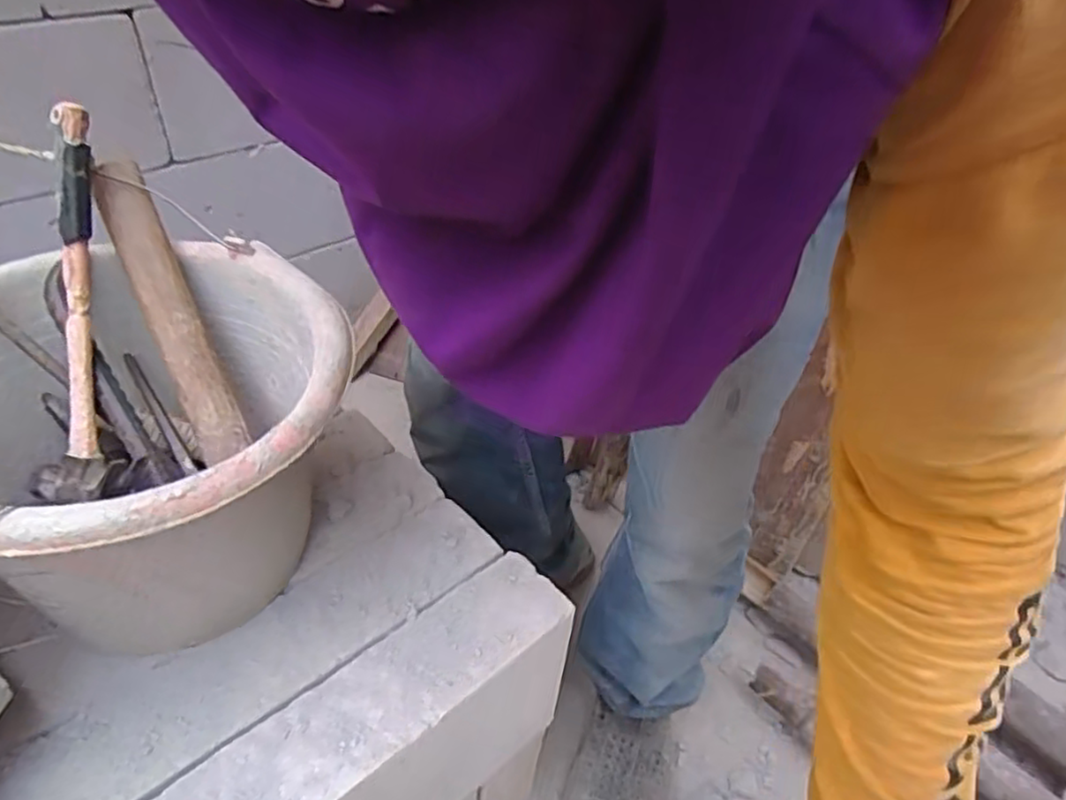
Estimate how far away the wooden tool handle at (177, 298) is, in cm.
49.5
